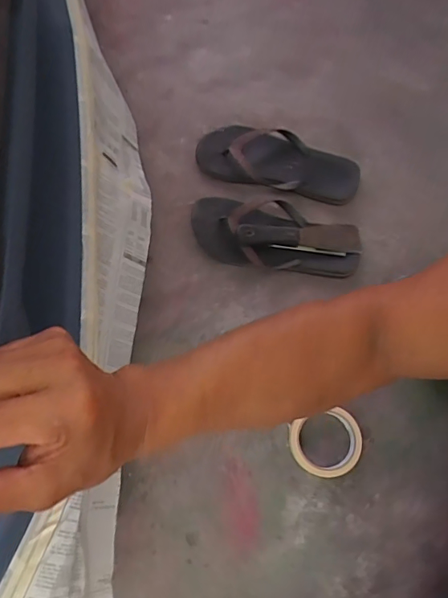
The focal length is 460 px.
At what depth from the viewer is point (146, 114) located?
0.802m

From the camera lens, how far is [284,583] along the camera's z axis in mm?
610

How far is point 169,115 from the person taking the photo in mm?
814

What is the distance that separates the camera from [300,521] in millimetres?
630

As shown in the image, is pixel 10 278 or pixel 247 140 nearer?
pixel 10 278

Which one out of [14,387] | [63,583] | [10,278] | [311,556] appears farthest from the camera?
[311,556]

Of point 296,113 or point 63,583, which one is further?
point 296,113

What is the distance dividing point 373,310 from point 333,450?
0.368 m

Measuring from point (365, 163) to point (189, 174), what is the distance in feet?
1.009

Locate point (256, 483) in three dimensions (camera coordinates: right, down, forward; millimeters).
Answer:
(46, 263, 660)

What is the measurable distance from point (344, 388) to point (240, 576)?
1.297ft

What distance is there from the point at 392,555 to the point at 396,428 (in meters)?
0.166

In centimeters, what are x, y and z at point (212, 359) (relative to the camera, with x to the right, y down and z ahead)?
(-0.8, 4.3, 32.9)

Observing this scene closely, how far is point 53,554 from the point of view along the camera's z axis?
0.444 meters

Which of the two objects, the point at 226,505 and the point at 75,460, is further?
the point at 226,505

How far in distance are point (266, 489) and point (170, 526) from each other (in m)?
0.141

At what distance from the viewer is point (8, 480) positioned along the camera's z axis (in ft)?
0.783

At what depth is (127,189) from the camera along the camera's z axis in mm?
666

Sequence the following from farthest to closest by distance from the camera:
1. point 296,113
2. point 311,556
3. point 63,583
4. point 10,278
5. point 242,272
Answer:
1. point 296,113
2. point 242,272
3. point 311,556
4. point 63,583
5. point 10,278

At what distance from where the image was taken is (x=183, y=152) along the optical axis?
808mm

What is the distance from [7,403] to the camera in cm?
22.7

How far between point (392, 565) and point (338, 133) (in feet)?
2.239

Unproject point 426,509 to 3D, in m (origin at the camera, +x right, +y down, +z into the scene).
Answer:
(0.280, 0.290, 0.639)
